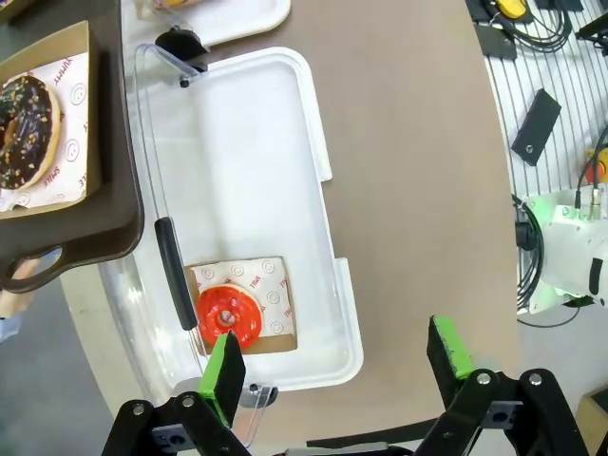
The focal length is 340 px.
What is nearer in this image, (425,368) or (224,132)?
(224,132)

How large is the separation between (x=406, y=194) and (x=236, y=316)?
272 millimetres

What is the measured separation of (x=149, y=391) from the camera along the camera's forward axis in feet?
1.105

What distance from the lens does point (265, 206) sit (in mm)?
435

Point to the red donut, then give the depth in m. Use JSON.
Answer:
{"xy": [229, 316], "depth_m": 0.433}

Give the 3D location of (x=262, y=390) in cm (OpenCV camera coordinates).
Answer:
(-5.7, 22.3, 45.0)

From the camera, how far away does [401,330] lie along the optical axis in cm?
45.9

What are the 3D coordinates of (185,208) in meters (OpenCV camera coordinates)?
(-0.156, -0.032, 0.439)

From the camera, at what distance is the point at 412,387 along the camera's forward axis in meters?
0.472

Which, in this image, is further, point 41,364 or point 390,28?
point 41,364

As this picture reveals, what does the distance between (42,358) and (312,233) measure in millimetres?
2072

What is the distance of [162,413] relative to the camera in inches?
3.94

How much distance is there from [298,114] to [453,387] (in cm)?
37.6

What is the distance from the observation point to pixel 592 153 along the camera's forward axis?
520 mm

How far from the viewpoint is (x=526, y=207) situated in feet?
1.777

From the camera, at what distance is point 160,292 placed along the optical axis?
17.99 inches

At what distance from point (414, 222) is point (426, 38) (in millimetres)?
255
